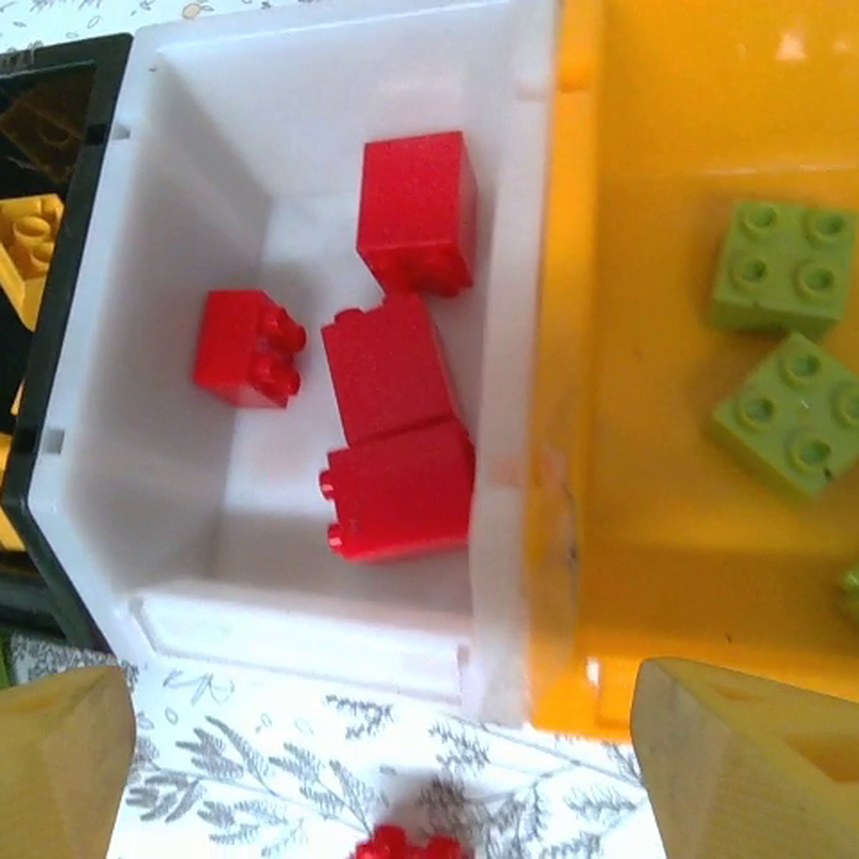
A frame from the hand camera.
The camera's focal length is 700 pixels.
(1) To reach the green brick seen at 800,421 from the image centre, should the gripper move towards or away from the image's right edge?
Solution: towards
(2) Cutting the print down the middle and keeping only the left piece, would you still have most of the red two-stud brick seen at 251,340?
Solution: yes
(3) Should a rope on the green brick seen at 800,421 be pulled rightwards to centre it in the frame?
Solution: no
